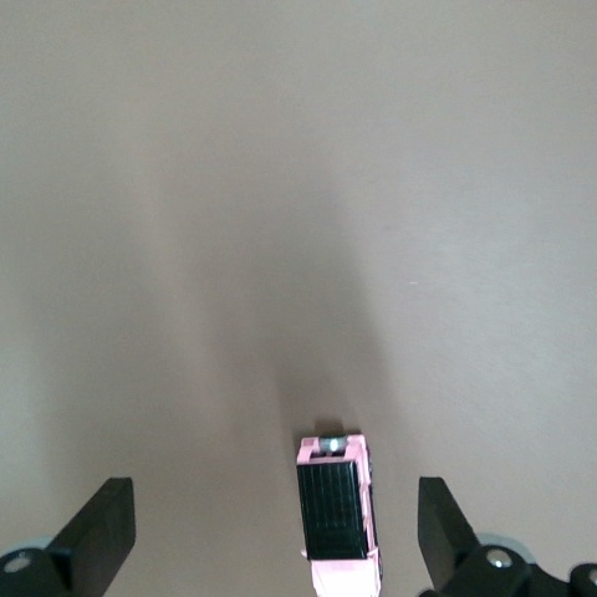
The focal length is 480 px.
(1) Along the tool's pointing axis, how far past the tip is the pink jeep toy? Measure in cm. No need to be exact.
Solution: 15
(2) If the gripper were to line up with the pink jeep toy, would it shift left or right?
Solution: right
